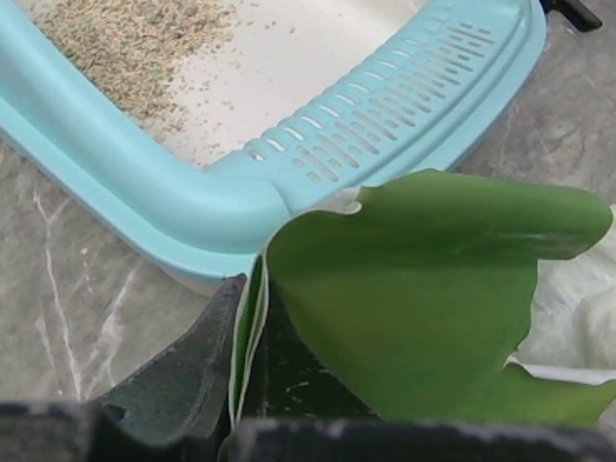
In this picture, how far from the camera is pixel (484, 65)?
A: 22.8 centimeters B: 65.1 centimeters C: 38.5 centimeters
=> C
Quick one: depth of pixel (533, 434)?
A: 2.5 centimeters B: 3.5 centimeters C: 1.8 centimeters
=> B
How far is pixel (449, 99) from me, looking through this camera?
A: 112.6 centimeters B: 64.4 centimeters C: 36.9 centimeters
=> C
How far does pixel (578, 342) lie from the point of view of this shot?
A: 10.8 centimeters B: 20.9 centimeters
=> B
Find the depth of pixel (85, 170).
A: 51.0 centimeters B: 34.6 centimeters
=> B
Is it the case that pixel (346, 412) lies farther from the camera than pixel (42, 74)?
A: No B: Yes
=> A
